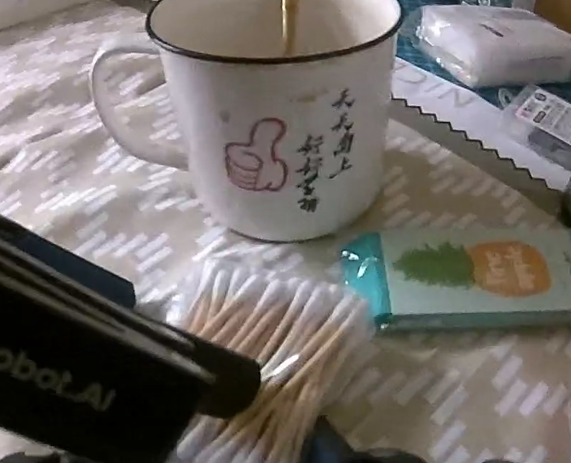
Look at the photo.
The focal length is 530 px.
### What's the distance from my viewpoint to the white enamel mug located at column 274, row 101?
165 mm.

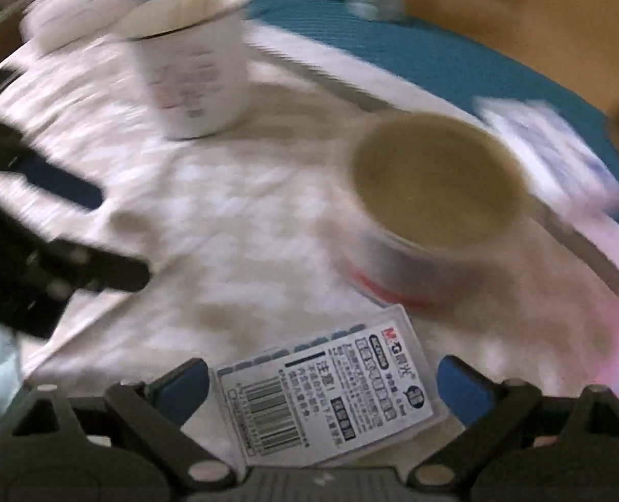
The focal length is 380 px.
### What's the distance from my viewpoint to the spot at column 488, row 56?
338 mm.

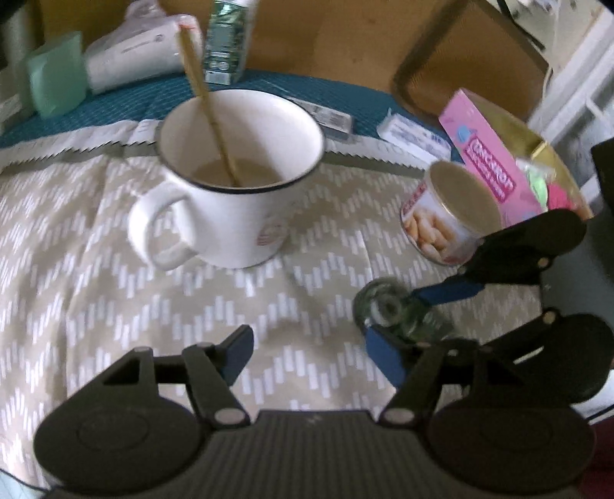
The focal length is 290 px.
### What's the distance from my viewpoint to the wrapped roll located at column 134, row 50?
219 mm.

